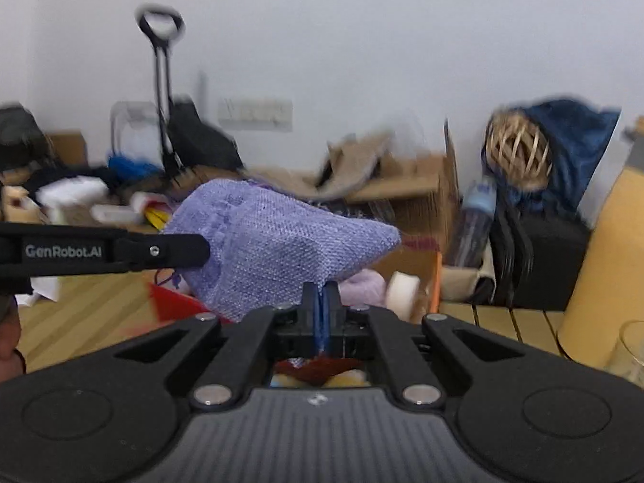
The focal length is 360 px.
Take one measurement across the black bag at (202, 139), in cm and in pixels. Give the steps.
True span: about 13.1 cm
Opposite edges: (181, 162), (214, 128)
Span in pixels = sqrt((214 - 181)^2 + (162 - 128)^2) = 47 px
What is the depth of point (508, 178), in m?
0.789
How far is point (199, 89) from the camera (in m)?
1.107
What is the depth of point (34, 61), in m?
1.231
